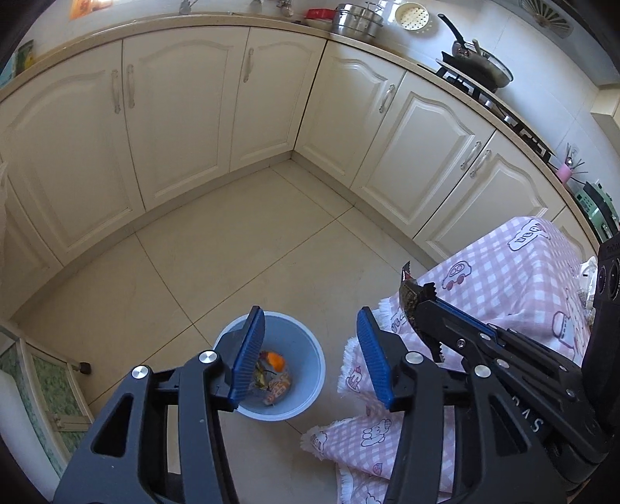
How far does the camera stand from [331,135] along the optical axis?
1081 millimetres

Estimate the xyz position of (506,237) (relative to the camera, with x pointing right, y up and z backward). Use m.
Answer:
(0.300, 0.024, -0.274)

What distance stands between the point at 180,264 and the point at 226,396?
2.816 feet

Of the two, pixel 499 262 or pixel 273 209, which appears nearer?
pixel 499 262

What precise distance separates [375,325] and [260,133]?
1.090 meters

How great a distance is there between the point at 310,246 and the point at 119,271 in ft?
2.600

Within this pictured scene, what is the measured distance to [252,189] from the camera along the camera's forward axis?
111.3cm

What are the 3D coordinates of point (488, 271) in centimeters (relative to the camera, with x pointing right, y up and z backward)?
(25.2, -2.7, -26.8)

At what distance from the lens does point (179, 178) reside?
2.682ft

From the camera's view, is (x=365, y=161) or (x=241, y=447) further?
(x=365, y=161)

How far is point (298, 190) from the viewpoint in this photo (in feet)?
3.906

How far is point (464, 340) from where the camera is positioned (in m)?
0.096

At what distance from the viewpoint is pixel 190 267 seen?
0.799 meters

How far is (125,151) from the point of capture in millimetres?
538

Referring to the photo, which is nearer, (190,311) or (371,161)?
(190,311)

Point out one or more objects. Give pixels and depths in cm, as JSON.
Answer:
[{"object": "orange peel", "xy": [276, 359], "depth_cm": 64.0}, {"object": "pink checked cloth", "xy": [504, 287], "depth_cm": 22.1}, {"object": "light blue bin", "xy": [306, 372], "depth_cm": 55.4}]

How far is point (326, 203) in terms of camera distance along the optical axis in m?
1.192

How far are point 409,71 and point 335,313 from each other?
0.980 m
